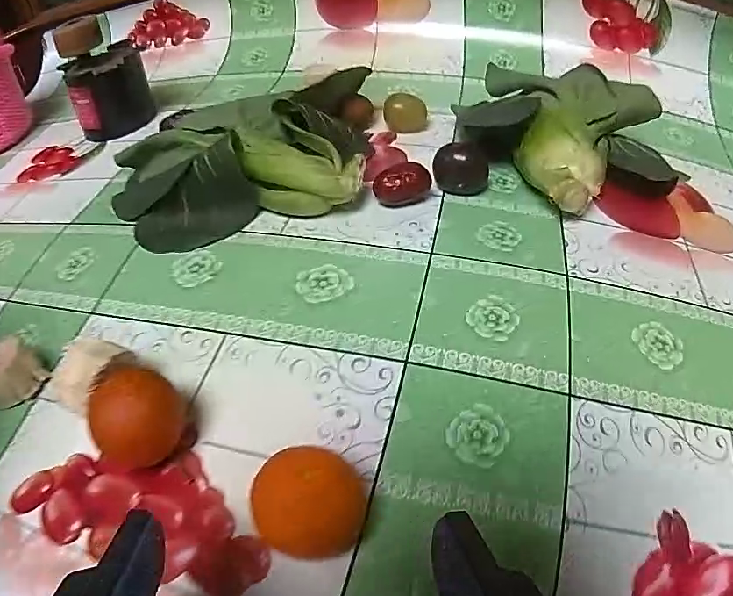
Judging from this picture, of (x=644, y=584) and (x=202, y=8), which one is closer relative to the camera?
(x=644, y=584)

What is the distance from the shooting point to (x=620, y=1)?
329mm

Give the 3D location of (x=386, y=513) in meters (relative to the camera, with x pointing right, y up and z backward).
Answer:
(0.007, -0.061, -0.147)

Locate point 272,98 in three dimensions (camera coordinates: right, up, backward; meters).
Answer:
(-0.053, 0.120, -0.305)

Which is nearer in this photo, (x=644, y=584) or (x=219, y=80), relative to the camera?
(x=644, y=584)

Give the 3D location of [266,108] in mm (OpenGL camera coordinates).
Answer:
(-53, 108, -288)

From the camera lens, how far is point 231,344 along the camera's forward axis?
0.641 ft

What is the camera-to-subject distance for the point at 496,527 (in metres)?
0.14

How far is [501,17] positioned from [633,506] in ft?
1.16

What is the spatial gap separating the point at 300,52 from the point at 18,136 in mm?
243

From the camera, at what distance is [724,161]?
11.91 inches

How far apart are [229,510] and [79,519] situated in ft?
0.17

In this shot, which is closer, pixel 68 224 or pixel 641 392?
pixel 641 392

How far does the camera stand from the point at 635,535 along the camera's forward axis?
0.14 meters

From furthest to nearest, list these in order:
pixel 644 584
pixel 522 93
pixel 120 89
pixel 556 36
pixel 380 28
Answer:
pixel 380 28 → pixel 556 36 → pixel 120 89 → pixel 522 93 → pixel 644 584

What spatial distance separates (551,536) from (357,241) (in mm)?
146

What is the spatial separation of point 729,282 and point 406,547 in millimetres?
199

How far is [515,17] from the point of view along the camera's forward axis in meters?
0.36

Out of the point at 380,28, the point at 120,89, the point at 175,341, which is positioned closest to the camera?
the point at 175,341

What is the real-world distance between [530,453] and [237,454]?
0.305ft

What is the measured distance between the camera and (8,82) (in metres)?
0.35

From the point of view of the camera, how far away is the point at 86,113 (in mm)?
329

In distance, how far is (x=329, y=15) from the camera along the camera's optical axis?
39.8 centimetres
